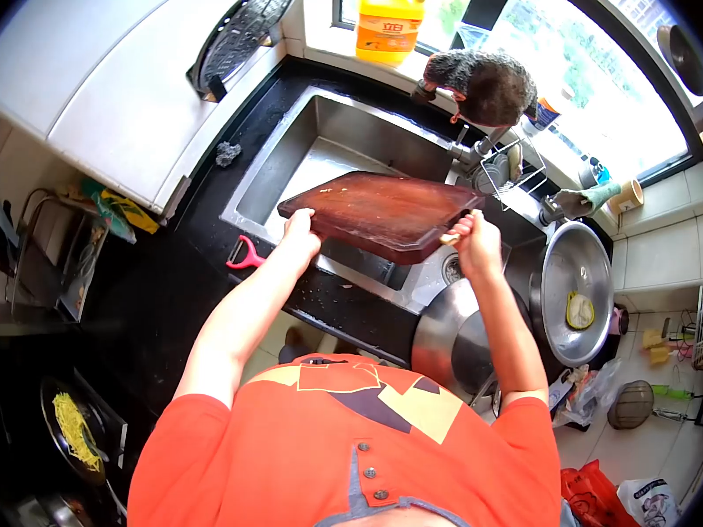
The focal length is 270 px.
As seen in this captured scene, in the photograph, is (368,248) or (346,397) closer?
(346,397)

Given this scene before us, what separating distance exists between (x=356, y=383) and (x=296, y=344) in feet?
3.33

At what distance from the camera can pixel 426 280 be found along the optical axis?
0.72m

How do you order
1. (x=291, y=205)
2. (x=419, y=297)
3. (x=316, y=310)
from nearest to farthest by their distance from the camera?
(x=316, y=310) < (x=291, y=205) < (x=419, y=297)

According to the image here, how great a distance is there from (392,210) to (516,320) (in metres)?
0.28

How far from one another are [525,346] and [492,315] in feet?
0.23

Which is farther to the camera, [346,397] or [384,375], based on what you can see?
[384,375]

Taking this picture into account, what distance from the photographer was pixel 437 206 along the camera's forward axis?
472 mm

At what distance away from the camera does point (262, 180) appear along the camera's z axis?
594 millimetres

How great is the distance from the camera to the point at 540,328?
516 millimetres

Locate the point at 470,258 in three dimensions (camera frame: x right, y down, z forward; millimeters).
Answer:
(173, -8, 367)

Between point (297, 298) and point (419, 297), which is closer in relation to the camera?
point (297, 298)

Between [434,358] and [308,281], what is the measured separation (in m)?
0.30

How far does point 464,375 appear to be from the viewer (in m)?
0.47

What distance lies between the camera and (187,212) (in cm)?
54.5

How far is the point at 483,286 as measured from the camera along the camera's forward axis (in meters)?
0.35

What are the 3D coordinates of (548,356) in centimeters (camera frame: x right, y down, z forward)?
(49.5, 22.5, 51.4)

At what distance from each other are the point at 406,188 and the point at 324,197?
18.3 centimetres

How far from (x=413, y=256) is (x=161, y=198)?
500 millimetres

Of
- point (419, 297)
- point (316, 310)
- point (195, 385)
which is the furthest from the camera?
point (419, 297)

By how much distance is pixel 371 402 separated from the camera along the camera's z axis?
0.27 metres

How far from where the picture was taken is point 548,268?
55.2 cm

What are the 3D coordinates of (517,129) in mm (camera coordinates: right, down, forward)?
(421, -340, 528)
